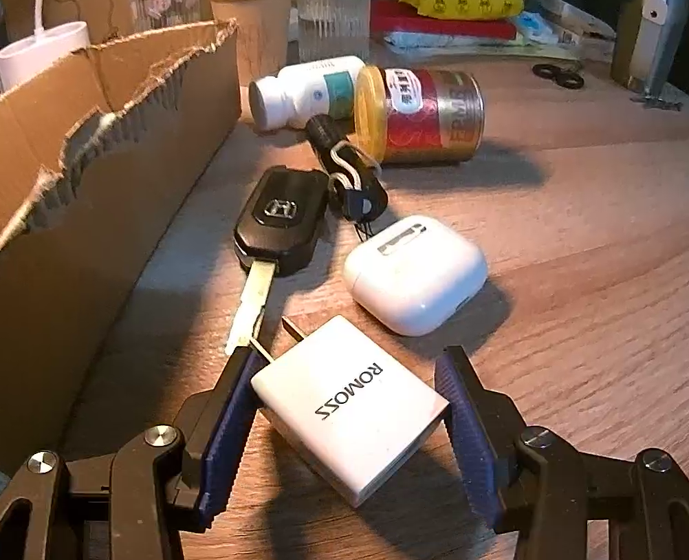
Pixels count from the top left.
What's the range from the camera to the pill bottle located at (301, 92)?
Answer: 0.239 m
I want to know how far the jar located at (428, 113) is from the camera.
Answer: 0.200 m
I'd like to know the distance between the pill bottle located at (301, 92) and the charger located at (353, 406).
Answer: 0.202 m
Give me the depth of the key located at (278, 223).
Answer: 0.175 m
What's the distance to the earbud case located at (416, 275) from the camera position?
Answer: 0.149 m
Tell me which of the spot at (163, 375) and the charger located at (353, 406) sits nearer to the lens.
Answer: the charger located at (353, 406)
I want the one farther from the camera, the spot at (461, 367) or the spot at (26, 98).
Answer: the spot at (26, 98)
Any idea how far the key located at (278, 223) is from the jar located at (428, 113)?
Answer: 0.096 m
